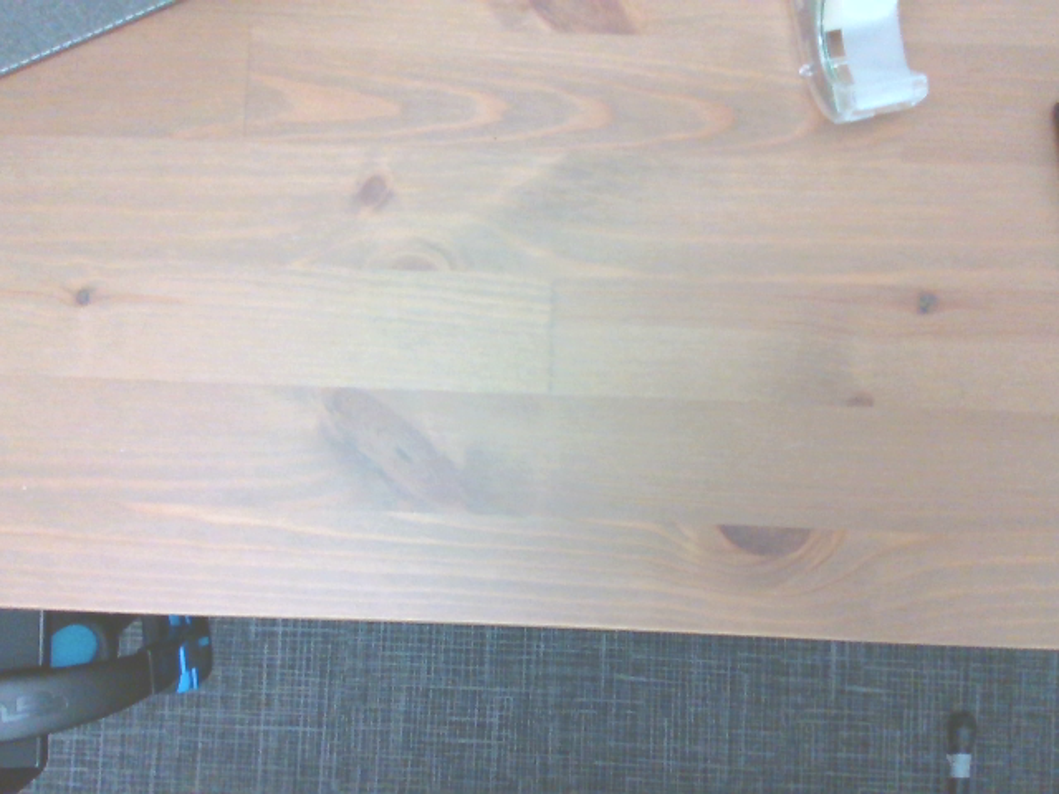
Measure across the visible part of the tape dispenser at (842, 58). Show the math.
Real size ≈ 3.8 cm
Endpoints: (803, 64), (904, 51)
Apparent size = sqrt((904 - 803)^2 + (64 - 51)^2) = 102 px
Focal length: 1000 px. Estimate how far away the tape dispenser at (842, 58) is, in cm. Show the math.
Depth = focal length * real size / apparent size = 1000 * 3.8 / 102 = 37.3 cm
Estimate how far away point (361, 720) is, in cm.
108.4
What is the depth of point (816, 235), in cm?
37.8
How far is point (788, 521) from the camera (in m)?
0.374
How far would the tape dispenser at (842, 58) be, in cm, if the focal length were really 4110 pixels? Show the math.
Depth = focal length * real size / apparent size = 4110 * 3.8 / 102 = 153.1 cm
